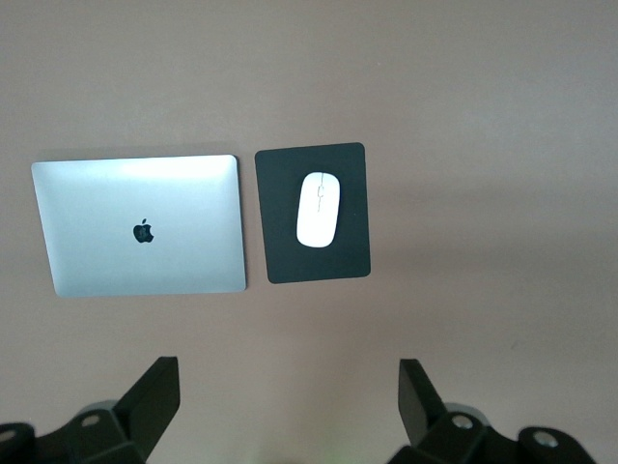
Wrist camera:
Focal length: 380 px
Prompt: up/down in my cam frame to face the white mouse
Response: Up

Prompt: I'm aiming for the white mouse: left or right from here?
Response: Right

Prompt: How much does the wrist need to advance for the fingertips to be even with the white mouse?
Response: 39 cm

